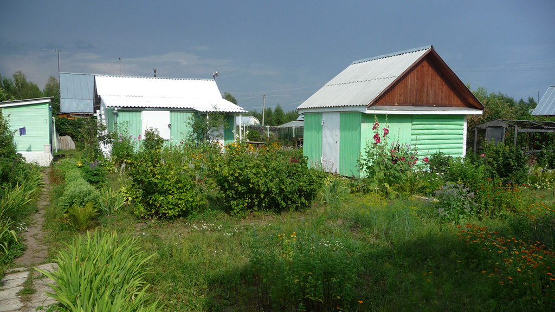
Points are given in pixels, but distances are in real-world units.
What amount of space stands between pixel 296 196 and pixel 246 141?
3942 millimetres

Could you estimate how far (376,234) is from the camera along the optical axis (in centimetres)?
600

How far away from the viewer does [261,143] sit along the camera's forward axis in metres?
22.1

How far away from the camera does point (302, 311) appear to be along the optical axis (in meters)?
3.84

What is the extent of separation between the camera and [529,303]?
11.8ft

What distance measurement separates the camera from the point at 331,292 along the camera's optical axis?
3852 millimetres

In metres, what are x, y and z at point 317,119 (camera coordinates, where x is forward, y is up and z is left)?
(14.08, 1.45, -1.58)

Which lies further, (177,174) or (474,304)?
(177,174)

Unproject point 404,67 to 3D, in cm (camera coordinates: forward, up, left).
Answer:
(1200, 298, -428)

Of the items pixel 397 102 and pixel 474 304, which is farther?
pixel 397 102

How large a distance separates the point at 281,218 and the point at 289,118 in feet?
182

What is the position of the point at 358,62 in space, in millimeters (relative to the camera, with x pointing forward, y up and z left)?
(15594, 4105, -3557)

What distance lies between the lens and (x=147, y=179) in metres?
6.67

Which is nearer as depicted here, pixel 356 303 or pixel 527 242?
pixel 356 303

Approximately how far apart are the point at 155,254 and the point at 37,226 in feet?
12.0

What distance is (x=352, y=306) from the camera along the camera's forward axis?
392 cm

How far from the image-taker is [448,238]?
17.5 ft

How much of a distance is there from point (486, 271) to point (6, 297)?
577cm

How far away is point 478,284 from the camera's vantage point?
13.8 ft

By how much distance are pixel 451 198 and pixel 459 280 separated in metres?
2.43

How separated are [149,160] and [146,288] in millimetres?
3643

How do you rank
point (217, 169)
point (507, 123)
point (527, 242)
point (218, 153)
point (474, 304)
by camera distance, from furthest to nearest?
point (507, 123), point (218, 153), point (217, 169), point (527, 242), point (474, 304)

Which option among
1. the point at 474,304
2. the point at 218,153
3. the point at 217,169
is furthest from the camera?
the point at 218,153
